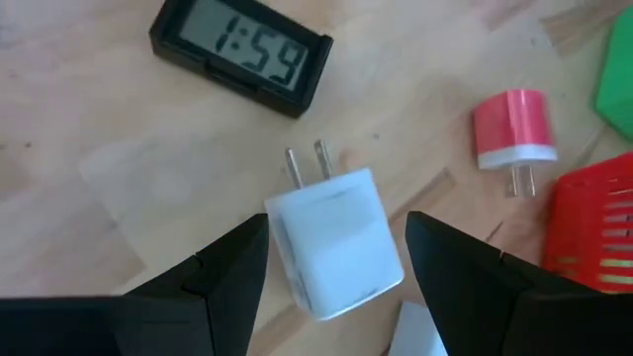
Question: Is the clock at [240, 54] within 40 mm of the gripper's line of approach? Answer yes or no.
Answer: no

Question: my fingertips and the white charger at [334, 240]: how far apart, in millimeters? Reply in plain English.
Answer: The separation between the fingertips and the white charger at [334, 240] measures 6 mm.

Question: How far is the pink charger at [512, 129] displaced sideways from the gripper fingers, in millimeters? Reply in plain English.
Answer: Compared with the fingertips, the pink charger at [512, 129] sits off to the side by 82 mm right.

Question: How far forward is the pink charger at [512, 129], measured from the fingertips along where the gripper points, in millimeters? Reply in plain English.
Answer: For the fingertips to be even with the pink charger at [512, 129], the arm must advance 54 mm.

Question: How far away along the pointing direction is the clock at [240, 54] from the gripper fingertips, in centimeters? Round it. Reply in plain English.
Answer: In the gripper's forward direction, the gap from the tips to the clock at [240, 54] measures 4 cm.

